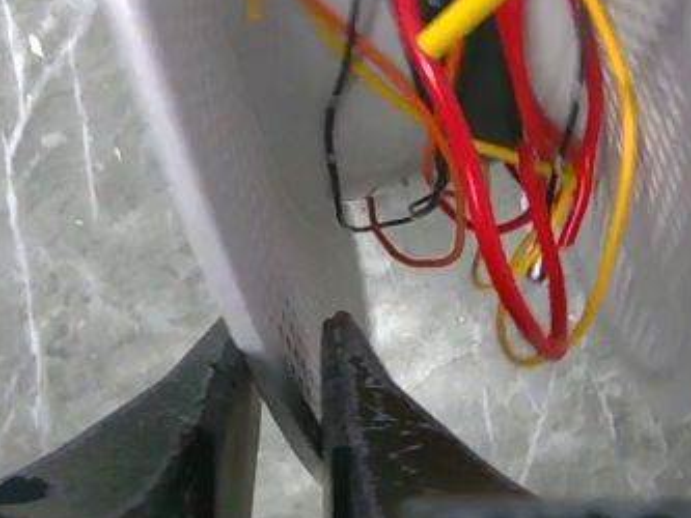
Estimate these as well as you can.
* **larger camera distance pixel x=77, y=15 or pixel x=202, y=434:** pixel x=77, y=15
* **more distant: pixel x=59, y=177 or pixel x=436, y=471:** pixel x=59, y=177
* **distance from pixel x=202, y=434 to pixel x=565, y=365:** 25 centimeters
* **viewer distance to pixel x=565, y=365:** 32 centimeters
